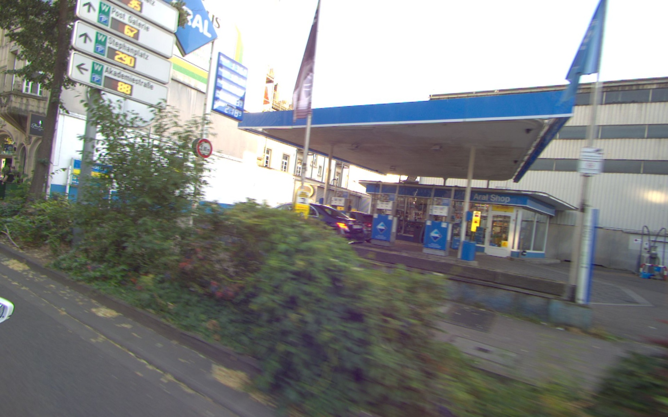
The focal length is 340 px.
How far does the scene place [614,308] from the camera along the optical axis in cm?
697

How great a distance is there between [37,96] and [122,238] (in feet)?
58.3

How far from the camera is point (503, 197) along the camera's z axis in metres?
17.5

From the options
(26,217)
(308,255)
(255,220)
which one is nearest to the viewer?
(308,255)

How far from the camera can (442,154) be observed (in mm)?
13871

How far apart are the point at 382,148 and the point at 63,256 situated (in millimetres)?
11151

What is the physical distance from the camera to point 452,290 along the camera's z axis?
648 cm

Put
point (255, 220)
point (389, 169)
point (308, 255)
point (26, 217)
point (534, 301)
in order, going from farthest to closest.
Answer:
point (389, 169)
point (26, 217)
point (534, 301)
point (255, 220)
point (308, 255)

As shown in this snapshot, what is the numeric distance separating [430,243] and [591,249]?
691 cm

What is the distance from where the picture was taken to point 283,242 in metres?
3.48

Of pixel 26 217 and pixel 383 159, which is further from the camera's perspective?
pixel 383 159

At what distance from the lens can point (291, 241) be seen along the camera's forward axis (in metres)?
3.34

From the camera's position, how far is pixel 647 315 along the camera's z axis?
673 cm

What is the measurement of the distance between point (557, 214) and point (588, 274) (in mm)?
20270

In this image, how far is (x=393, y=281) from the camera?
710cm

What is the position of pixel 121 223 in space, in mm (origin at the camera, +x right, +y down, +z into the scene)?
(-3396, 83, 5458)

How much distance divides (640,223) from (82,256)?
2680cm

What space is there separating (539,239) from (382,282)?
20.8 m

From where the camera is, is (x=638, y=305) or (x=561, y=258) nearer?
(x=638, y=305)

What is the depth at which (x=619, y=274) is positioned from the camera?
1795 cm

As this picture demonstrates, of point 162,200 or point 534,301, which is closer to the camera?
point 162,200

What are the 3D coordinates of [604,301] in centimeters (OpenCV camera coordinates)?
(610, 183, 778)

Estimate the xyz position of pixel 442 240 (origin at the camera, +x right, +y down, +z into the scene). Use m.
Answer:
(3.75, 0.78, 12.06)
